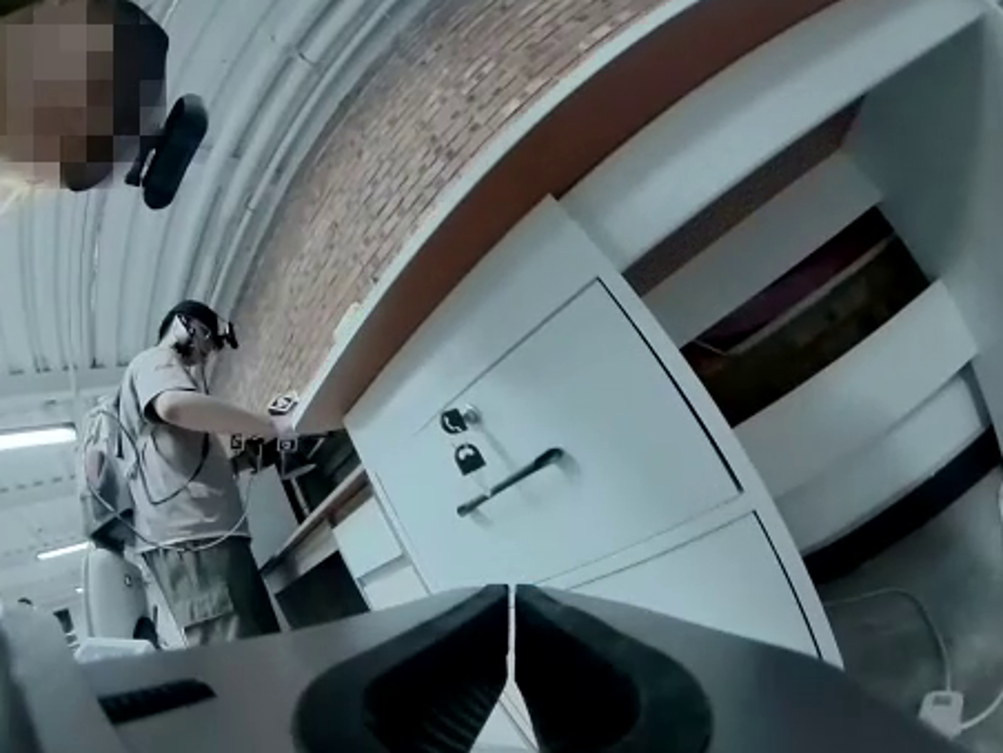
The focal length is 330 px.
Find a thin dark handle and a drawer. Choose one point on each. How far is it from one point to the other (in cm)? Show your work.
Thin dark handle: pixel (542, 460), depth ≈ 24.1 cm
Drawer: pixel (582, 385), depth ≈ 23.4 cm
Offset in the image plane ≈ 6.1 cm
Depth offset = 24.1 − 23.4 = 0.7 cm
Distance = √(offset in the image plane² + depth offset²) = √(6.1² + 0.7²) = 6.1 cm
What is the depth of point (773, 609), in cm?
17.9
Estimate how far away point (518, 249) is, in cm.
24.6
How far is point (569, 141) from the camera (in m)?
0.188
